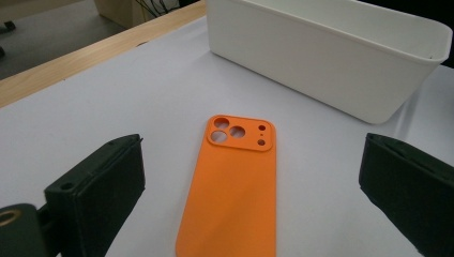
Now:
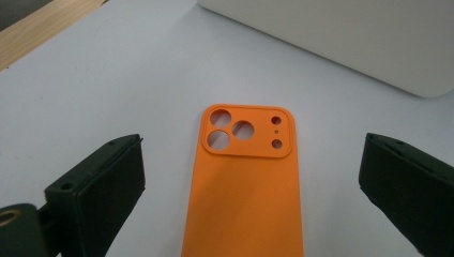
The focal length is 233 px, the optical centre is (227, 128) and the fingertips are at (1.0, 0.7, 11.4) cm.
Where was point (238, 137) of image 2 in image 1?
[233, 136]
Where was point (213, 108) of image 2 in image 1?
[216, 116]
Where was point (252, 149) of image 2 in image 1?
[243, 144]
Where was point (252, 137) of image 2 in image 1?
[243, 137]
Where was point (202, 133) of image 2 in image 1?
[207, 131]
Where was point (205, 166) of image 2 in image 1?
[207, 153]
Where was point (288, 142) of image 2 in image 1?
[269, 142]
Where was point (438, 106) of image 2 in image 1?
[383, 131]
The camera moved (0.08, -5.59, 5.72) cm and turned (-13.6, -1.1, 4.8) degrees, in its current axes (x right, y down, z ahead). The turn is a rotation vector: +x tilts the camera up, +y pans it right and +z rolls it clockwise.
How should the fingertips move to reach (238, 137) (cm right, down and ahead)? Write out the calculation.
In image 1: (233, 136)
Lens distortion: small
Corrected for the turn = (233, 136) rotated by (13.6, 1.1, -4.8) degrees = (236, 79)
Disparity in y = 79 − 137 = -58 px
Pixels from centre = 79 − 128 = -49 px
Depth = (focal length × move down − pixels from centre × move ahead) / disparity = (233 × (-5.59) − (-49) × 5.72) / (-58) = (-1302.47 − (-280.28)) / (-58) = -1022.19 / (-58) = 17.6 cm
Right of the camera = (x − centre x) × depth / focal length = (238 − 227) × 17.6 / 233 = 0.8 cm
Down from the camera = (y − centre y) × depth / focal length = (137 − 128) × 17.6 / 233 = 0.7 cm
Offset = (right, down, depth) − fingertips = (0.8, 0.7, 17.6) − (1.0, 0.7, 11.4) = (-0.2, 0.0, 6.2) cm
Is that point where the fingertips would close? no
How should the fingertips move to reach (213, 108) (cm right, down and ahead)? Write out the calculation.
In image 1: (216, 116)
Lens distortion: small
Corrected for the turn = (216, 116) rotated by (13.6, 1.1, -4.8) degrees = (217, 60)
Disparity in y = 60 − 108 = -48 px
Pixels from centre = 60 − 128 = -68 px
Depth = (focal length × move down − pixels from centre × move ahead) / disparity = (233 × (-5.59) − (-68) × 5.72) / (-48) = (-1302.47 − (-388.96)) / (-48) = -913.51 / (-48) = 19.0 cm
Right of the camera = (x − centre x) × depth / focal length = (213 − 227) × 19.0 / 233 = -1.1 cm
Down from the camera = (y − centre y) × depth / focal length = (108 − 128) × 19.0 / 233 = -1.6 cm
Offset = (right, down, depth) − fingertips = (-1.1, -1.6, 19.0) − (1.0, 0.7, 11.4) = (-2.1, -2.3, 7.6) cm
Is that point where the fingertips would close? no
